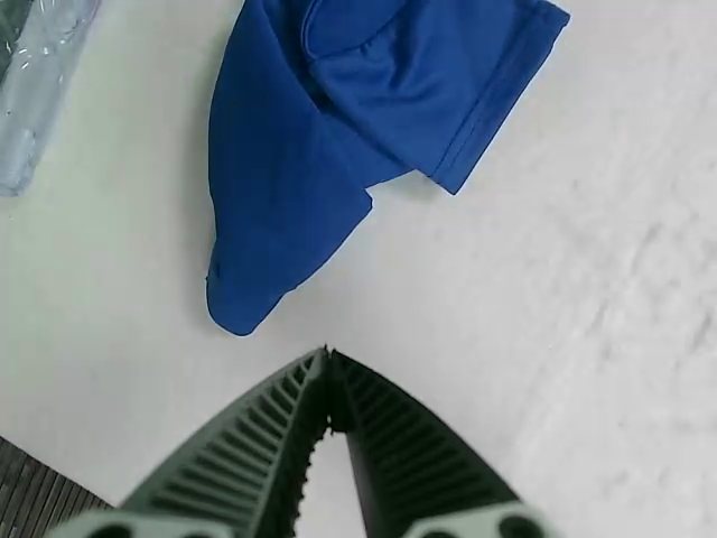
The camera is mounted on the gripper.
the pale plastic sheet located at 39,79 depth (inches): 12
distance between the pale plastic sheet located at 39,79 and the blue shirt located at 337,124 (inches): 8
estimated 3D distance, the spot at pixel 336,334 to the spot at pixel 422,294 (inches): 2
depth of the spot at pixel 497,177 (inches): 11
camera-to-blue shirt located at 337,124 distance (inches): 10
